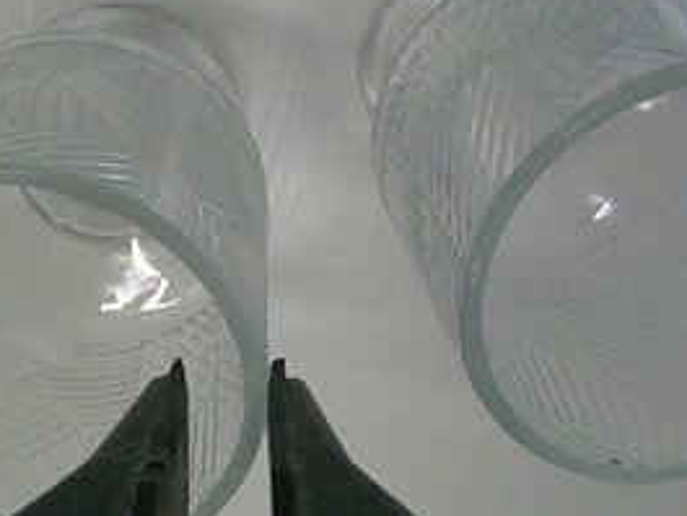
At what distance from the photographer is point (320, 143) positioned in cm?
24.4

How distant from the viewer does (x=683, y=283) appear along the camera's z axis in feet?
0.598

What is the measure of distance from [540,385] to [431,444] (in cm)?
12.9

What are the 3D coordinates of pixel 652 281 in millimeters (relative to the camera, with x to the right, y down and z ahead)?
(55, 4, 188)

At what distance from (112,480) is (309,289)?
0.534 ft

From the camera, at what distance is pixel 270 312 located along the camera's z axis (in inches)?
10.34

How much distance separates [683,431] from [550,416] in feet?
0.070

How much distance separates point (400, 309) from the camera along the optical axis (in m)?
0.269

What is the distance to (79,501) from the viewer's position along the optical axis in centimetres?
9.4

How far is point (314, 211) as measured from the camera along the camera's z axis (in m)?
0.252

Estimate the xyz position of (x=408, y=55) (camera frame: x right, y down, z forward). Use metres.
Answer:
(0.014, -0.046, 0.233)

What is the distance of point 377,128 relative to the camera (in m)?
0.244

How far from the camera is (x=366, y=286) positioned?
0.866 feet

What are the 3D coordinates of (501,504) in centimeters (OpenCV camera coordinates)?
(4.6, 7.3, 30.5)

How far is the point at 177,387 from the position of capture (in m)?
0.137
